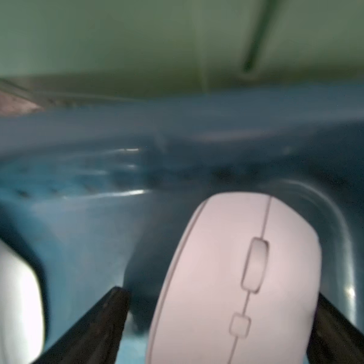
From the mouse at pixel column 235, row 268 to the surface at column 335, row 259 it is 6.3 centimeters.
From the surface at column 272, row 280 to the surface at column 348, row 290 it is 6.1 centimeters.
From the surface at column 249, row 258 to the surface at column 6, row 269 it is 10.3 centimeters.
From the surface at column 352, row 239 to the surface at column 39, row 338 it is 15.7 centimeters.
From the camera's viewpoint, the closer of the mouse at pixel column 235, row 268 and the surface at column 348, row 290 is the mouse at pixel column 235, row 268.
The surface at column 335, row 259 lies at roughly 9.0 centimeters from the camera.
